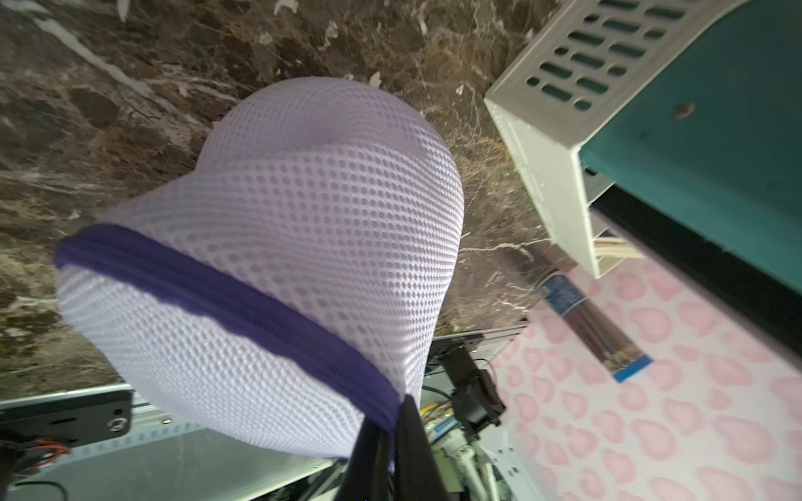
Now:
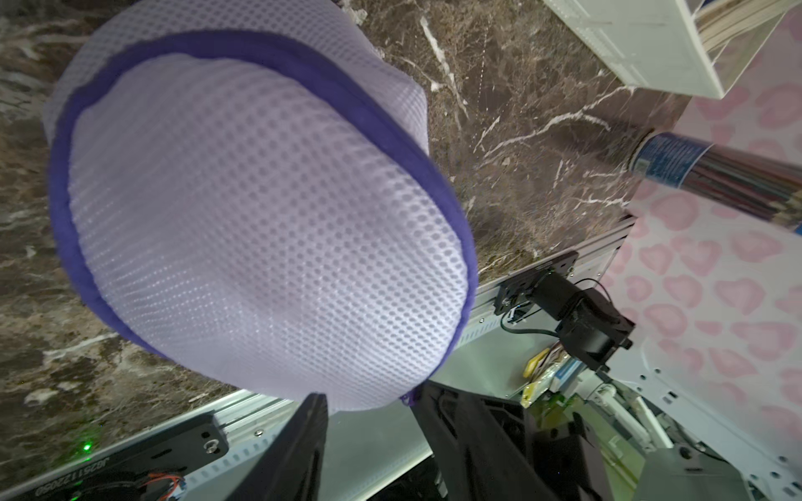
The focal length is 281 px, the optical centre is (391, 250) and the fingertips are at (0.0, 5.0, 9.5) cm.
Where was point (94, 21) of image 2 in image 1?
[241, 90]
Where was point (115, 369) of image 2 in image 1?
[73, 329]
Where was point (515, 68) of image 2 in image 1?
[490, 207]
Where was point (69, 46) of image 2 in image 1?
[213, 97]
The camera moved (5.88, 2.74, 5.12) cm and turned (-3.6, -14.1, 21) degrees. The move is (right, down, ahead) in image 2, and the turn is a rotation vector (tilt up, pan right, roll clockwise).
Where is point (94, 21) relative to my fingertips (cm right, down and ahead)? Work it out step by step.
Same point in image 1: (241, 90)
Lens distortion: small
With the camera's turn undone = (241, 90) rotated by (3.6, 14.1, -21) degrees = (272, 134)
Parallax in x = 272 - 94 = 178 px
Pixels from centre = 272 - 391 = -119 px
Depth = (focal length · move right - pixels from centre · move ahead) / parallax = (281 · 5.88 - (-119) · 5.12) / 178 = (1652.28 - (-609.28)) / 178 = 2261.56 / 178 = 12.7 cm
Right of the camera ≈ -13.5 cm
Down from the camera ≈ -9.8 cm
Offset = (right, down, depth) - fingertips = (-13.5, -9.8, 12.7) - (0.0, 5.0, 9.5) = (-13.5, -14.8, 3.2) cm
Between the fingers? no
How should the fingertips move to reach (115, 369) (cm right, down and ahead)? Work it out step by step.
Same point in image 1: (73, 329)
Lens distortion: small
With the camera's turn undone = (73, 329) rotated by (3.6, 14.1, -21) degrees = (235, 373)
Parallax in x = 235 - 115 = 120 px
Pixels from centre = 235 - 391 = -156 px
Depth = (focal length · move right - pixels from centre · move ahead) / parallax = (281 · 5.88 - (-156) · 5.12) / 120 = (1652.28 - (-798.72)) / 120 = 2451 / 120 = 20.4 cm
Right of the camera ≈ -20.1 cm
Down from the camera ≈ 8.1 cm
Offset = (right, down, depth) - fingertips = (-20.1, 8.1, 20.4) - (0.0, 5.0, 9.5) = (-20.1, 3.1, 10.9) cm
Between the fingers? no
